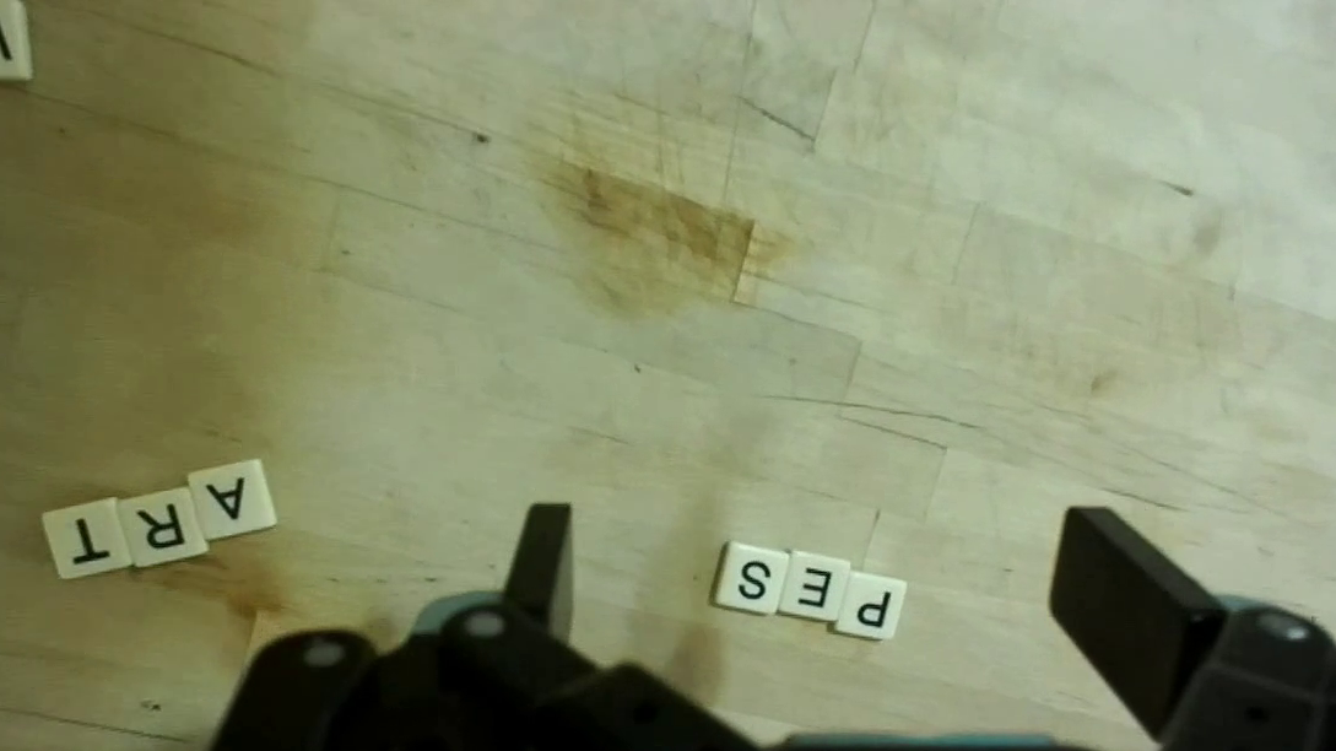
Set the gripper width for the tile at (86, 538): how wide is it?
19 mm

